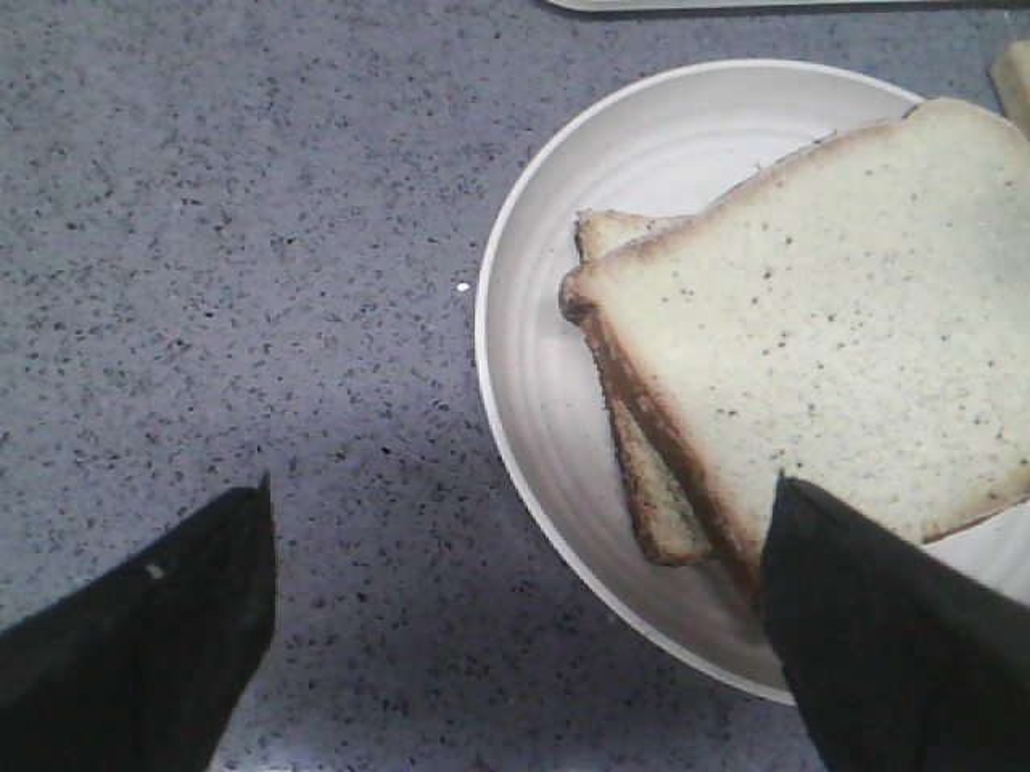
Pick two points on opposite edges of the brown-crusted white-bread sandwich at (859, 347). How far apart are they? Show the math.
Physical size ~ 10.2 cm
Edge pixels: (765, 169), (955, 529)
Size in the image = sqrt((955 - 765)**2 + (529 - 169)**2) = 407 px
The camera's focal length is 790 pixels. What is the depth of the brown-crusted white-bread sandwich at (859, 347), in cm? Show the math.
Distance from the camera = focal length * physical size / size in the image = 790 * 10.2 / 407 = 19.8 cm
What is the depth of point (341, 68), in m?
0.28
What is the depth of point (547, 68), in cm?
28.6
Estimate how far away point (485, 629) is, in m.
0.22
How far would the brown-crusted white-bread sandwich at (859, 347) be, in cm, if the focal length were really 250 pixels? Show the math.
Distance from the camera = focal length * physical size / size in the image = 250 * 10.2 / 407 = 6.3 cm
